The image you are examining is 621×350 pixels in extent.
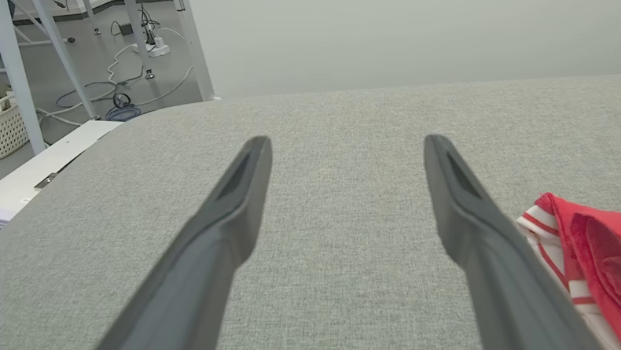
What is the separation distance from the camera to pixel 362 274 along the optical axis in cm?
25.5

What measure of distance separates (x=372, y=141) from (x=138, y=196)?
0.727 ft

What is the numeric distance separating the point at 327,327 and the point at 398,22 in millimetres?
569

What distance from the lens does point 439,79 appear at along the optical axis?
704 millimetres

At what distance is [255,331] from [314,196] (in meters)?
0.113

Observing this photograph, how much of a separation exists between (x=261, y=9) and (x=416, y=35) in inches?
11.27

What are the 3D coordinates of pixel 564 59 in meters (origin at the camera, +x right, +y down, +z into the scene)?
(0.465, -0.210, 0.649)

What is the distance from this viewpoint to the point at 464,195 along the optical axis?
8.3 centimetres

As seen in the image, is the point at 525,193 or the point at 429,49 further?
the point at 429,49

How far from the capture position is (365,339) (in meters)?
0.225

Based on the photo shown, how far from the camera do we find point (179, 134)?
17.60 inches

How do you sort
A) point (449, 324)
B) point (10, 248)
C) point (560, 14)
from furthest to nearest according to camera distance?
point (560, 14)
point (10, 248)
point (449, 324)

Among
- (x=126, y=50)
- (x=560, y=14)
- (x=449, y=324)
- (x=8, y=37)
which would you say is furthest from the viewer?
(x=126, y=50)

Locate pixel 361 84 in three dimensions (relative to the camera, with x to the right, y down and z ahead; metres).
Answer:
(0.102, -0.179, 0.734)

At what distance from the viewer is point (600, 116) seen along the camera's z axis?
0.350 m

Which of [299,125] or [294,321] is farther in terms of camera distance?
[299,125]

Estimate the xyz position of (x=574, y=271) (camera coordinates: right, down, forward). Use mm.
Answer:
(145, 53, 209)

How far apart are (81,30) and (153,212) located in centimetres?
261.9

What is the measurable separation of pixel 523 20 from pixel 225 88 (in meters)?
0.577

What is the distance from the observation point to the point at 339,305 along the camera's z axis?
0.243m

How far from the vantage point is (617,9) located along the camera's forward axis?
0.584m

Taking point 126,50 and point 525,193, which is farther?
point 126,50

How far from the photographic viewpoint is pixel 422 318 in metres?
0.228
